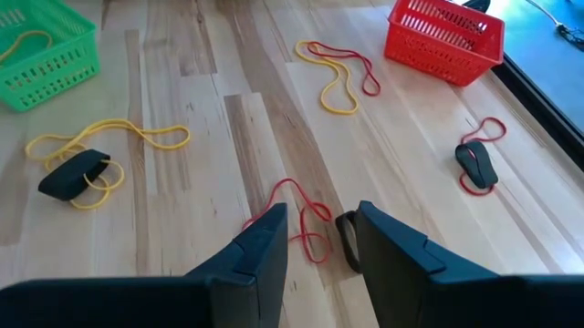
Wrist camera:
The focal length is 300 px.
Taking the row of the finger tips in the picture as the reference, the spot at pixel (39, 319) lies below it.
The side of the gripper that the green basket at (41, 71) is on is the left.
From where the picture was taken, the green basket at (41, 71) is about 27.7 cm away.
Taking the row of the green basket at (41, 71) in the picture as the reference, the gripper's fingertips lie below it.
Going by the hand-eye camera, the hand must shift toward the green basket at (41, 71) up.
